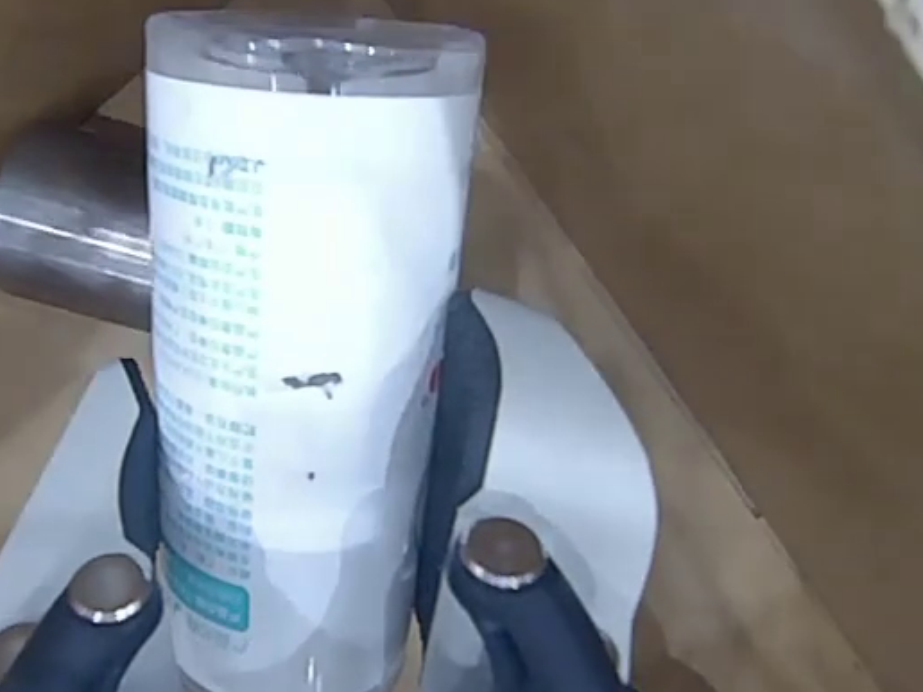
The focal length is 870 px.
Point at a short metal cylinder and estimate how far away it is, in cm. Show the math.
Location: (69, 244)
Opposite edges: (69, 119), (69, 311)
Size in pixels = 311 - 119 = 192 px
True size ~ 4.2 cm
Distance = focal length * true size / size in pixels = 870 * 4.2 / 192 = 19.0 cm
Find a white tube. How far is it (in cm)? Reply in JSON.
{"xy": [301, 278], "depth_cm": 9.3}
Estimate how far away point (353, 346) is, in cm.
9.7
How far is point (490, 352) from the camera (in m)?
0.104
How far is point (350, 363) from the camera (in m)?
0.097
